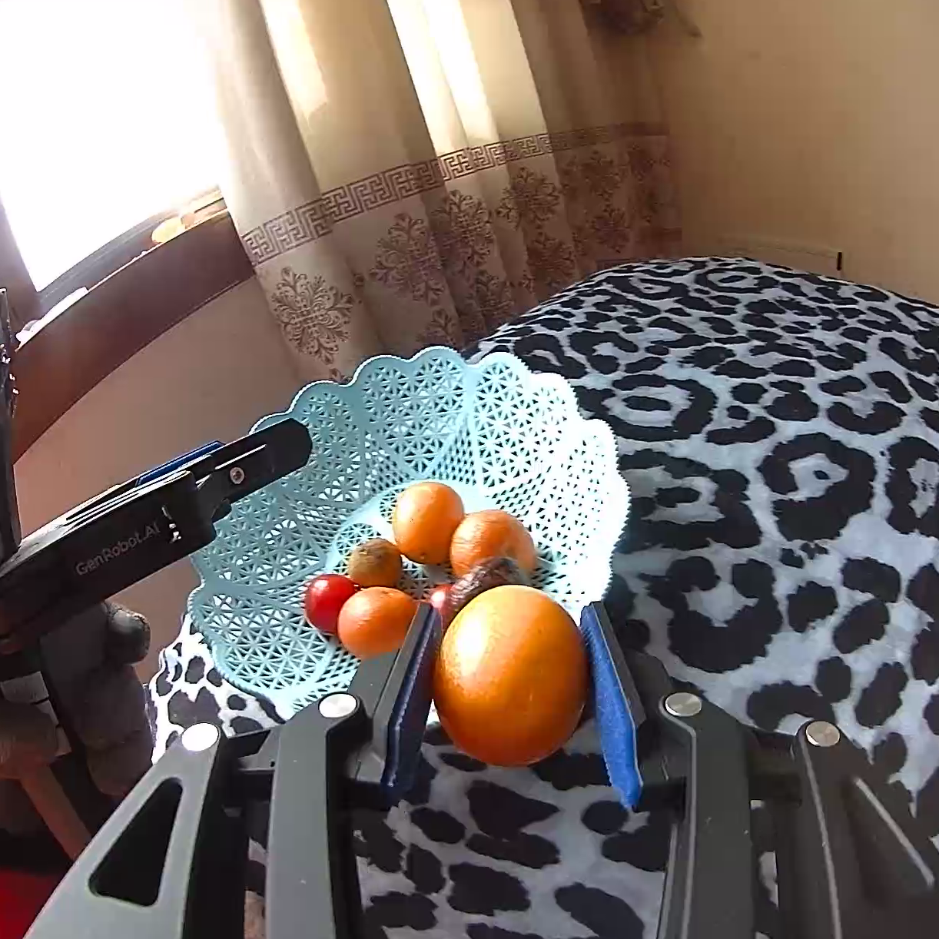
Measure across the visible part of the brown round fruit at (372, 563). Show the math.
True size ≈ 2.8 cm
Opposite edges: (346, 563), (403, 563)
Size in the image = 403 - 346 = 57 px
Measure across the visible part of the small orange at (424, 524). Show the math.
True size ≈ 4.0 cm
Opposite edges: (412, 560), (440, 483)
Size in the image = √((440 - 412)² + (560 - 483)²) = 82 px
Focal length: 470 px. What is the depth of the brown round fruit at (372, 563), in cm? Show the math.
Distance from the camera = focal length × true size / size in the image = 470 × 2.8 / 57 = 23.1 cm
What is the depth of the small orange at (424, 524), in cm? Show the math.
Distance from the camera = focal length × true size / size in the image = 470 × 4.0 / 82 = 22.9 cm
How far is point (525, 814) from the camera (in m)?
0.15
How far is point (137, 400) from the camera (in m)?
0.48
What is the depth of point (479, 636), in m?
0.10
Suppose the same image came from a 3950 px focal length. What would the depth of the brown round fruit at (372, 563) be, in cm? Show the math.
Distance from the camera = focal length × true size / size in the image = 3950 × 2.8 / 57 = 194.0 cm
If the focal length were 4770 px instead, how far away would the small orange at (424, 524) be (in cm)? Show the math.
Distance from the camera = focal length × true size / size in the image = 4770 × 4.0 / 82 = 232.7 cm
